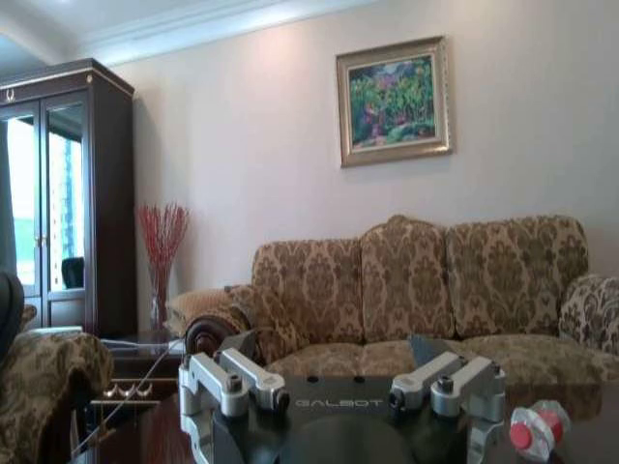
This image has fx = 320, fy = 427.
<question>How far back from the lens is the surface at (69, 395)?
Options: 3.5 feet | 5.5 feet</question>
<answer>3.5 feet</answer>
<question>Seen from the camera, which is farther off, the surface at (584, 159) or the surface at (34, 138)?
Options: the surface at (34, 138) | the surface at (584, 159)</question>
<answer>the surface at (34, 138)</answer>
<question>What is the distance between the camera and the surface at (297, 91)?
Options: 16.5 feet | 34.3 feet | 71.2 feet | 8.0 feet</question>
<answer>8.0 feet</answer>
<question>In terms of distance to the camera, which is greater: the surface at (155, 391) or the surface at (423, 47)?
Options: the surface at (423, 47) | the surface at (155, 391)</question>
<answer>the surface at (423, 47)</answer>
<question>How far back from the lens is the surface at (340, 301)?
Options: 6.4 feet | 3.6 feet | 2.1 feet | 11.2 feet</question>
<answer>6.4 feet</answer>
<question>distance the surface at (297, 91) and the surface at (584, 159)
Options: 13.3 feet | 27.4 feet | 6.5 feet</question>
<answer>6.5 feet</answer>
<question>Work out how far the surface at (340, 301) is from the surface at (423, 47).
Options: 4.9 feet | 9.4 feet</question>
<answer>4.9 feet</answer>
